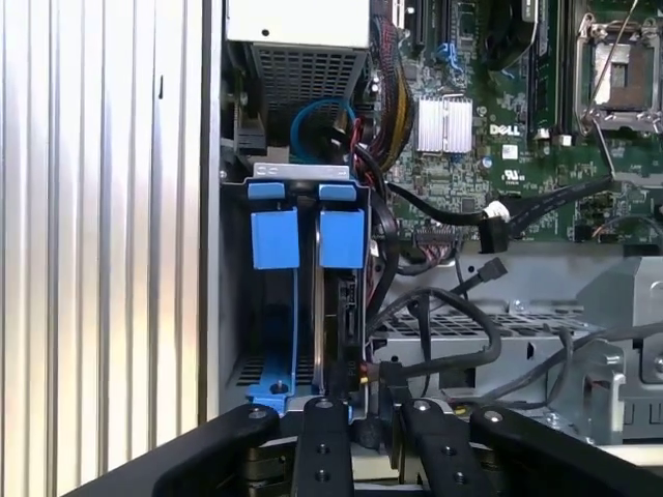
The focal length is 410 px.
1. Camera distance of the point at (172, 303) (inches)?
That's 13.1 in.
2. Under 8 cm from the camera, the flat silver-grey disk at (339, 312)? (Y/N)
N
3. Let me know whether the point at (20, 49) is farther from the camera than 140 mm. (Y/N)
Y
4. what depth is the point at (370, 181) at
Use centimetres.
Around 25.5 cm.
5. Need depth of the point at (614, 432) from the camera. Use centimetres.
That's 20.3 cm.
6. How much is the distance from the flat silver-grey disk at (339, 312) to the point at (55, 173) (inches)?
About 10.6 in.
